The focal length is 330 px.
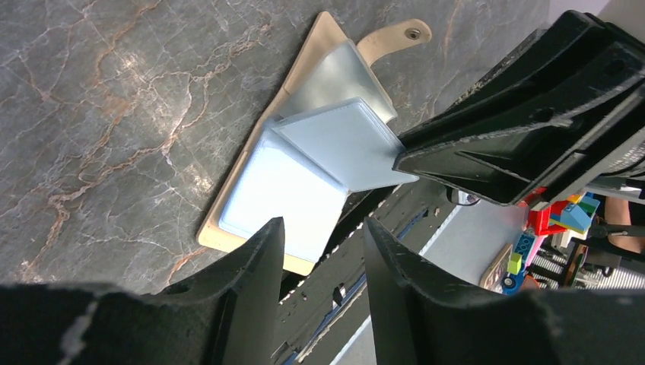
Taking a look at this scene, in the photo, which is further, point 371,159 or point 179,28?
point 371,159

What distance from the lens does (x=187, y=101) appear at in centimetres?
16.2

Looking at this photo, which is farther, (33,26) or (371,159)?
(371,159)

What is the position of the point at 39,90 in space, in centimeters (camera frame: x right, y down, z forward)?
(-10.8, -3.5, 12.3)

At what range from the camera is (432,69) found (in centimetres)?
31.6

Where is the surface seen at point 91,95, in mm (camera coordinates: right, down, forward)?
(-97, -36, 134)

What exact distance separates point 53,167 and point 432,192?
0.34m

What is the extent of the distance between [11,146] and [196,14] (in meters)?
0.09

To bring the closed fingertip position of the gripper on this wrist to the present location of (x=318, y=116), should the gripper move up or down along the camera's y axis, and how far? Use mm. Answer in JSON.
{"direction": "up", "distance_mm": 55}

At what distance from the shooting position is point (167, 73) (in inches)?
6.00

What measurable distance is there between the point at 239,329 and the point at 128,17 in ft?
0.45

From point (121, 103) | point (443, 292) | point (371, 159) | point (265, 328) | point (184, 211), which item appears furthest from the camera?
point (371, 159)

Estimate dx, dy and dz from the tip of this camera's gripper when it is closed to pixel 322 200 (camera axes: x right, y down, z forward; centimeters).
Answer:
(-0.2, -0.6, 9.4)

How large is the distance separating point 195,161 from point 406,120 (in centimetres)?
20.2

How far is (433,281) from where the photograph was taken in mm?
76

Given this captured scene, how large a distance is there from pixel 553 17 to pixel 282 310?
630 mm

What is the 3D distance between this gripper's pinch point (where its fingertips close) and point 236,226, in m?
0.07

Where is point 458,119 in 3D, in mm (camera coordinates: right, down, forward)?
(76, -38, 193)

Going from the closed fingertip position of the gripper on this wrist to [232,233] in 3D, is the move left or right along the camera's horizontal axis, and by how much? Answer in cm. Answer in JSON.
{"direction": "left", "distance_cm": 5.4}

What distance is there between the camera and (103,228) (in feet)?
0.49

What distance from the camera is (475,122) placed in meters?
0.19

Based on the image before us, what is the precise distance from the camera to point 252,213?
0.654 ft

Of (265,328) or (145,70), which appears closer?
(265,328)

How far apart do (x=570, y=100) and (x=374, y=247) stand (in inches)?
5.06

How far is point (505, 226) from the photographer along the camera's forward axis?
67.0cm

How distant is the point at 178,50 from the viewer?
0.15 metres

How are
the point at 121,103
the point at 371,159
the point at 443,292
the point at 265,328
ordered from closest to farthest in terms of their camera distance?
the point at 443,292
the point at 265,328
the point at 121,103
the point at 371,159
